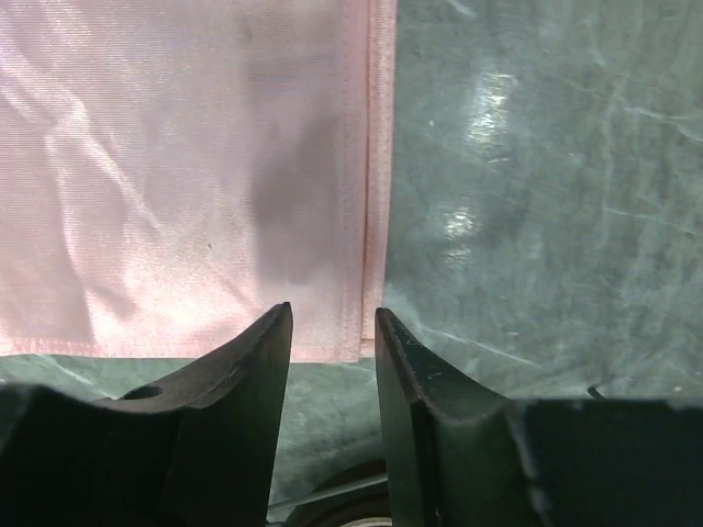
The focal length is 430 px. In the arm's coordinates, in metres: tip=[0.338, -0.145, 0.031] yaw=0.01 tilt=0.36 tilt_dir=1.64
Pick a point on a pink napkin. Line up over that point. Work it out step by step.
Pink napkin: pixel (196, 145)
Going straight down, the gripper lands at: (336, 285)
Error right in the picture ~ -0.045 m
Error up in the picture ~ 0.053 m
Picture right, in the arm's axes = (cos(yaw), sin(yaw)) = (cos(0.01), sin(0.01)) = (1.000, 0.010)
Picture up, in the arm's axes = (-sin(yaw), cos(yaw)) = (-0.010, 1.000)
Move = error right * picture right + error up * picture up = -0.045 * (1.000, 0.010) + 0.053 * (-0.010, 1.000) = (-0.046, 0.053) m
Target = tip + move = (0.338, -0.145) + (-0.046, 0.053) = (0.292, -0.092) m
Length of the move = sqrt((-0.046)**2 + 0.053**2) = 0.070 m
Already lined up (within 0.02 m)? 0.070 >= 0.02, so no
